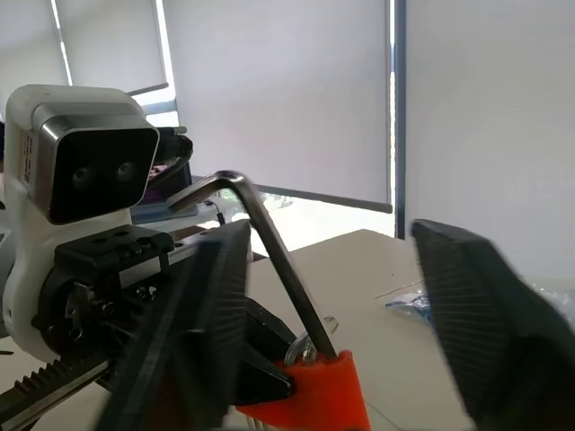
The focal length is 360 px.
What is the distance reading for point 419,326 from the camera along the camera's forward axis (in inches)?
19.73

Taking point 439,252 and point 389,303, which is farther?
point 389,303

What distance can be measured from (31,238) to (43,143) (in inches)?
1.85

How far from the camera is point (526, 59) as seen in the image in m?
0.703

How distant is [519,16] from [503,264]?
0.839 m

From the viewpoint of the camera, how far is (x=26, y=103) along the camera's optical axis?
11.9 cm

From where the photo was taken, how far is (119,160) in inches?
5.21

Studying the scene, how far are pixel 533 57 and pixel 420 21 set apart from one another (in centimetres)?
25.6

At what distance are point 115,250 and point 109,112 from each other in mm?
53

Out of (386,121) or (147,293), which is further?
(386,121)

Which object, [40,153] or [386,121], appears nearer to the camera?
[40,153]

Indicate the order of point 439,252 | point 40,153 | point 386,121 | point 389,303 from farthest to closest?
point 386,121 > point 389,303 > point 40,153 > point 439,252

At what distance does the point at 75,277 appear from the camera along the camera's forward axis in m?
0.136

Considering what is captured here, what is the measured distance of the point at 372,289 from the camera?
2.016 feet

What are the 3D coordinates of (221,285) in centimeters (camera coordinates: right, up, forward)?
(-1.2, -1.4, 7.0)

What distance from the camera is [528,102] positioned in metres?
0.726

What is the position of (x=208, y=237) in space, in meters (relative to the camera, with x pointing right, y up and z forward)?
(-0.017, -0.005, 0.083)

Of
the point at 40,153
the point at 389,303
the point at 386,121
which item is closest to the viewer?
the point at 40,153

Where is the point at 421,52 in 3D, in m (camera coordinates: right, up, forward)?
(0.331, 0.385, 0.841)

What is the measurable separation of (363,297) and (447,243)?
536 millimetres

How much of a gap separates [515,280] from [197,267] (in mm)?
62

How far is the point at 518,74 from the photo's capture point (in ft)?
2.372

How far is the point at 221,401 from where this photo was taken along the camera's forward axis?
7.1 centimetres
